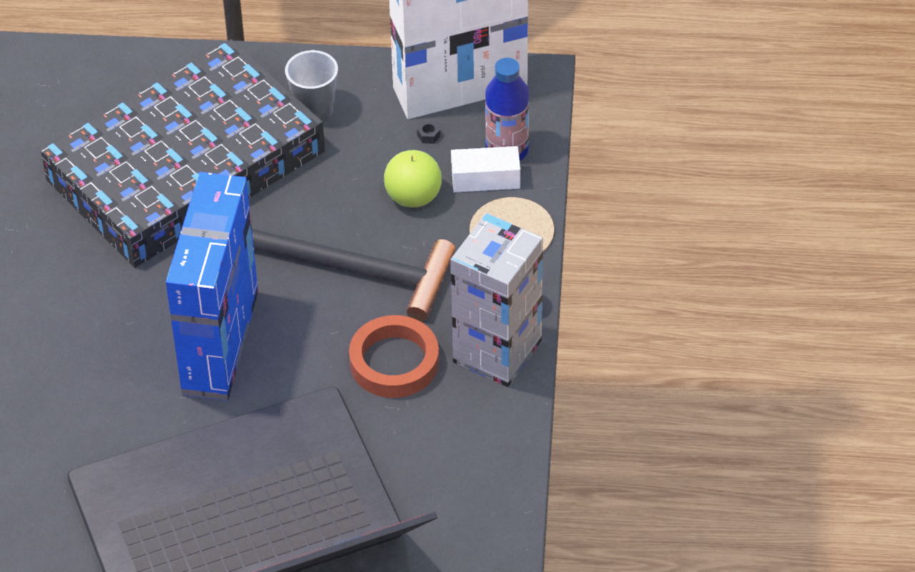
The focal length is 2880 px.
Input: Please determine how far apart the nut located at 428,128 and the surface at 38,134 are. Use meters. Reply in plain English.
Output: Somewhere around 0.49 m.
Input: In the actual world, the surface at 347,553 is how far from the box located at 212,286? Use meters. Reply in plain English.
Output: Around 0.34 m.
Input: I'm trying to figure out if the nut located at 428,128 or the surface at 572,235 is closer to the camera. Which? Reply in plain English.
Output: That would be the nut located at 428,128.
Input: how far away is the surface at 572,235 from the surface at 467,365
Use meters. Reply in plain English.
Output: Somewhere around 1.24 m.
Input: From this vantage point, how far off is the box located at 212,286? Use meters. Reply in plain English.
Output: The camera is 3.21 m from the box located at 212,286.
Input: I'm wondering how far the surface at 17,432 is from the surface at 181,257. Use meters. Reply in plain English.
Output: Roughly 0.31 m.
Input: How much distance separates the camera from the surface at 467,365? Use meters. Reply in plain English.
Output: 3.39 m, roughly.
